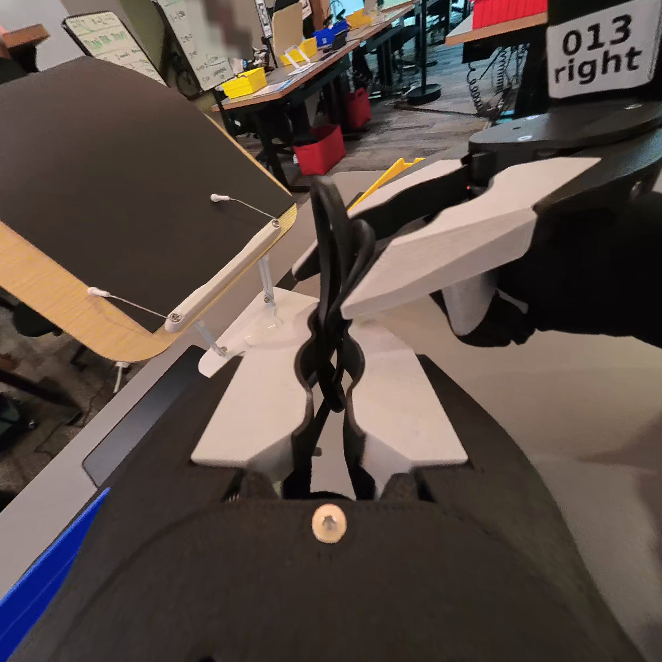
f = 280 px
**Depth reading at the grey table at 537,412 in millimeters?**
~324 millimeters.

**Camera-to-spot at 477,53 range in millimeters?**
~1373 millimeters.

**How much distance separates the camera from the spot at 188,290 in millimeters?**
~345 millimeters.

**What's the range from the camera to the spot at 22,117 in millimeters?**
~356 millimeters.

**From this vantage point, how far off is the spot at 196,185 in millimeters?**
~386 millimeters.

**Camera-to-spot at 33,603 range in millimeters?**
~270 millimeters.

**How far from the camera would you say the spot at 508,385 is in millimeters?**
~350 millimeters.

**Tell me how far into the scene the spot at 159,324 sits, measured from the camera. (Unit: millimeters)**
~327 millimeters.

